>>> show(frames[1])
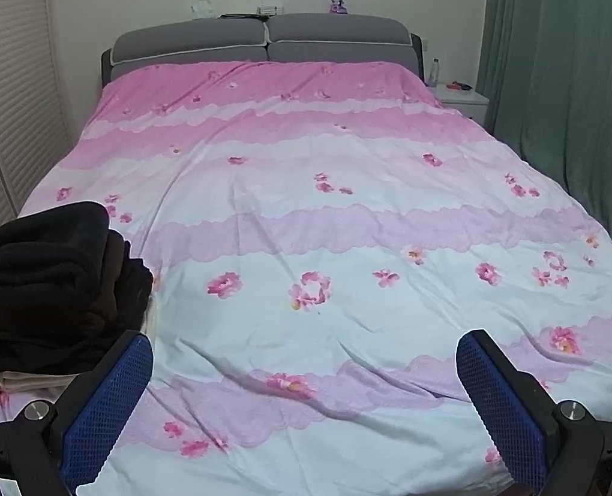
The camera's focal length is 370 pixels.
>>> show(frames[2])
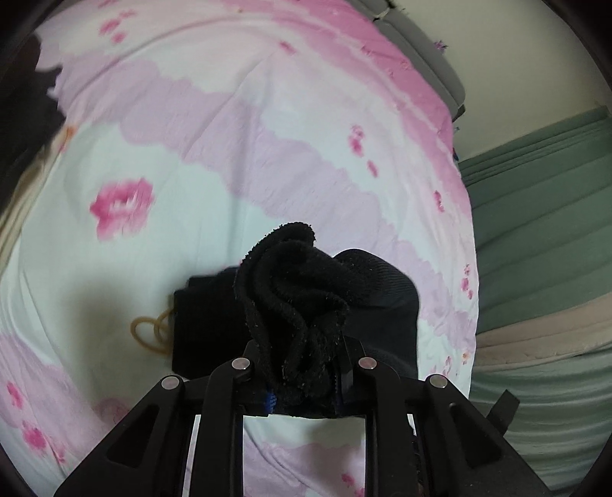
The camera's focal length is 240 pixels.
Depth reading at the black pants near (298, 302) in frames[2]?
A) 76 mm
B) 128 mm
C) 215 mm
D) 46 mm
A)
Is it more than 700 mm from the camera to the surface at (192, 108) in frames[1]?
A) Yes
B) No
A)
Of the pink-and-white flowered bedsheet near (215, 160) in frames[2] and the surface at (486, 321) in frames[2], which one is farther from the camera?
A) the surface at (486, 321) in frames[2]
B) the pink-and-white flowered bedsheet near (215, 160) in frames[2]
A)
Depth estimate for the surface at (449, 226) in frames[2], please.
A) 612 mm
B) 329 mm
A)
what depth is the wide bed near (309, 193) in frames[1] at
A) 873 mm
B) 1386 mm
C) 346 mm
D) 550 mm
A)
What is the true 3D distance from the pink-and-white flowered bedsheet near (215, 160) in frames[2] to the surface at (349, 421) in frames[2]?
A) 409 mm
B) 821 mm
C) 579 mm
A)
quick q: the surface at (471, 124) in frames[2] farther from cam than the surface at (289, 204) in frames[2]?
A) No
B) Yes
B)
